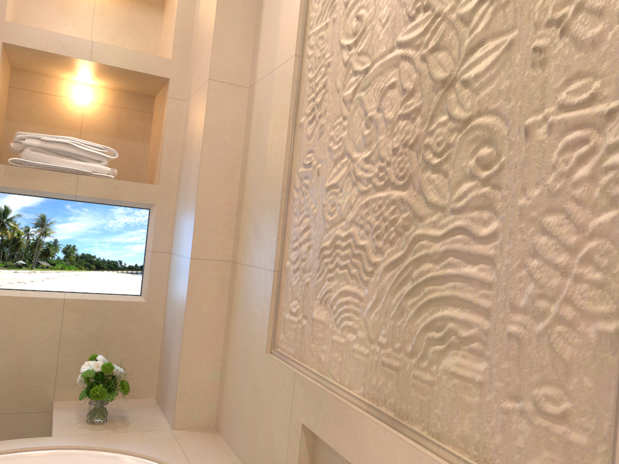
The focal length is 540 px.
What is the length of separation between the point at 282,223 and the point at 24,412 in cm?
128

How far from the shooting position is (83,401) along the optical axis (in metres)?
2.08

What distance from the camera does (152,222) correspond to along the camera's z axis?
2196 mm

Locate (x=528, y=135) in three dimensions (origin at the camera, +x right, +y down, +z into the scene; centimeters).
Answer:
(32, -14, 78)

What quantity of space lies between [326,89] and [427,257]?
0.65 metres

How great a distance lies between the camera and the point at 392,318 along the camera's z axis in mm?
1049

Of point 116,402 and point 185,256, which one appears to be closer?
point 185,256

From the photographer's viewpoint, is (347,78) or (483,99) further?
(347,78)

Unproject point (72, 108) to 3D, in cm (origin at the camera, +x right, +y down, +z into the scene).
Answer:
(-106, -55, 240)

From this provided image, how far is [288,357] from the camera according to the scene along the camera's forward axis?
145cm

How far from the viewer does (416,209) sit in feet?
3.32

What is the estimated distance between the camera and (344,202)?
1271 millimetres

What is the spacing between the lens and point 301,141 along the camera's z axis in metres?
1.54

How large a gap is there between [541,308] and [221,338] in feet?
4.56

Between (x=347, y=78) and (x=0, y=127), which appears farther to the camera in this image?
(x=0, y=127)

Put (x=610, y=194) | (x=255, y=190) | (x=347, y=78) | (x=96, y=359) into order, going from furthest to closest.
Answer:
1. (x=96, y=359)
2. (x=255, y=190)
3. (x=347, y=78)
4. (x=610, y=194)

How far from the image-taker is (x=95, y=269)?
212 centimetres

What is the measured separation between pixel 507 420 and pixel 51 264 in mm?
1815

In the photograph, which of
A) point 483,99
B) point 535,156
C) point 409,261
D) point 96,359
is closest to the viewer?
point 535,156

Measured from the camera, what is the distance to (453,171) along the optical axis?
928mm

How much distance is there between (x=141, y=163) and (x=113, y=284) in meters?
0.66

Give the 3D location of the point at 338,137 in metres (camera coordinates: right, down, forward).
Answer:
(0.07, -0.24, 1.33)

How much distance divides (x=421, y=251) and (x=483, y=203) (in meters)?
0.17
